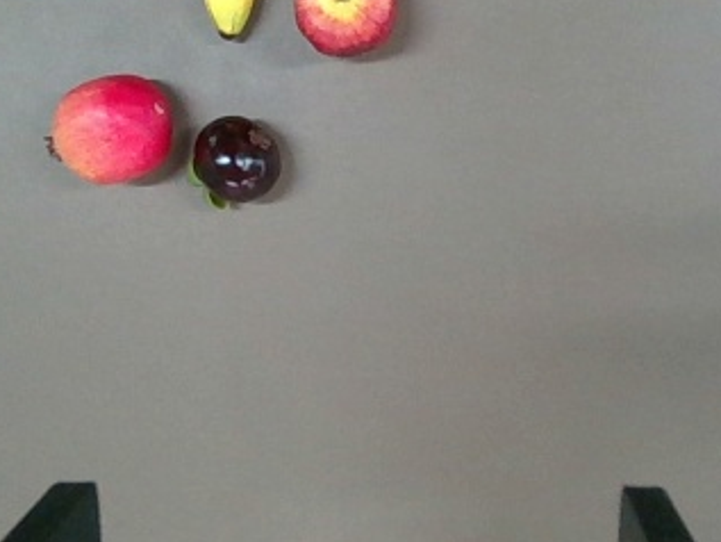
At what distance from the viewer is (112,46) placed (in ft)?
2.117

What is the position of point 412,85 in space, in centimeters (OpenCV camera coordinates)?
(3.8, -13.5, 63.0)

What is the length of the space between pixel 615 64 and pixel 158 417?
0.429 metres

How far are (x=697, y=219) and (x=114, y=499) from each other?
0.487 m

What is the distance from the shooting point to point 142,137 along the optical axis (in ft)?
1.958

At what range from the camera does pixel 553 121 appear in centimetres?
62.4

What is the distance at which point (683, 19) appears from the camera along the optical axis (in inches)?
23.78

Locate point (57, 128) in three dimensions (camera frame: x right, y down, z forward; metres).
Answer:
(-0.203, -0.096, 0.600)

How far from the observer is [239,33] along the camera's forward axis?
24.98 inches

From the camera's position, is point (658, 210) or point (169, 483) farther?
point (169, 483)

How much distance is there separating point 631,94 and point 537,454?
275mm

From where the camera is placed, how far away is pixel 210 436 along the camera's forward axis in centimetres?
68.6

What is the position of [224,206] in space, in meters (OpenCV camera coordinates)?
(-0.096, -0.047, 0.632)

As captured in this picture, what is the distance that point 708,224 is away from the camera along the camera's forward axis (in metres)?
0.626

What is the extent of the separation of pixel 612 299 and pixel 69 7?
1.482 feet

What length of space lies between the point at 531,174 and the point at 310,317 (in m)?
0.194

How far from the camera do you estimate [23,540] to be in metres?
0.135

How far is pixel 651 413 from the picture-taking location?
652mm

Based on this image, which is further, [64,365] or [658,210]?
[64,365]

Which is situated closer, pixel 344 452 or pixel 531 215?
pixel 531 215

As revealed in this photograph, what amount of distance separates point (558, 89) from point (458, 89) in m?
0.072
